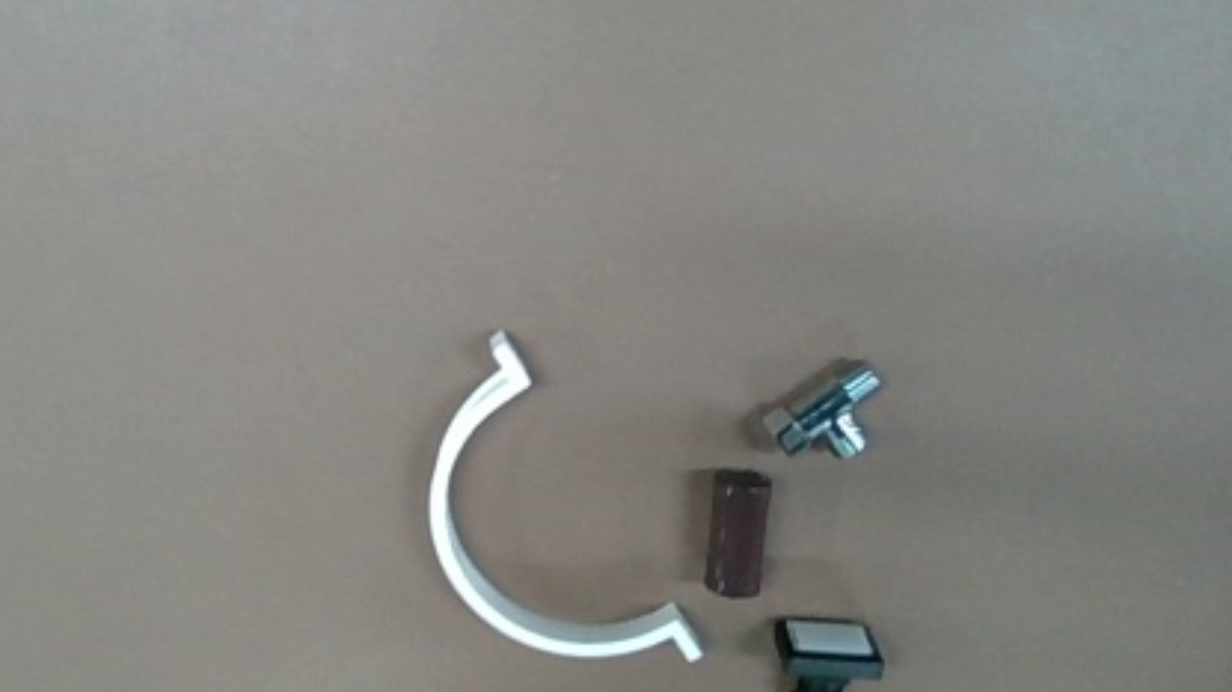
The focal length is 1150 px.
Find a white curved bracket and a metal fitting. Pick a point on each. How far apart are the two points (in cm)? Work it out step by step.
White curved bracket: pixel (663, 625), depth ~ 59.9 cm
Metal fitting: pixel (814, 414), depth ~ 57.1 cm
Gap across the image ~ 13.2 cm
Depth gap = 59.9 - 57.1 = 2.8 cm
Total distance = sqrt(gap across the image**2 + depth gap**2) = sqrt(13.2**2 + 2.8**2) = 13.5 cm
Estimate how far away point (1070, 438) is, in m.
0.587
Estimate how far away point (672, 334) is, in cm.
58.5
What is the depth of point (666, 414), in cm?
59.4
